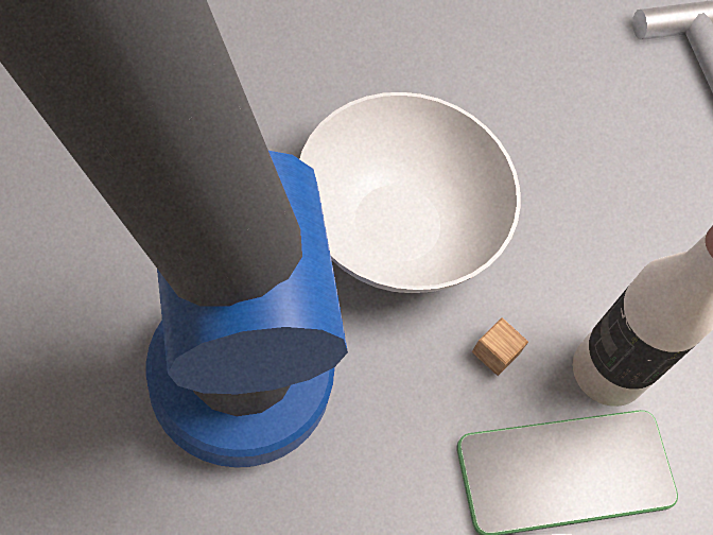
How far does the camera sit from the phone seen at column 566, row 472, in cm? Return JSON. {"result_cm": 77.3}
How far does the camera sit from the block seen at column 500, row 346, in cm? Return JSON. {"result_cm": 79.0}
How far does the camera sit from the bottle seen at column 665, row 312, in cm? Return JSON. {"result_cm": 67.7}
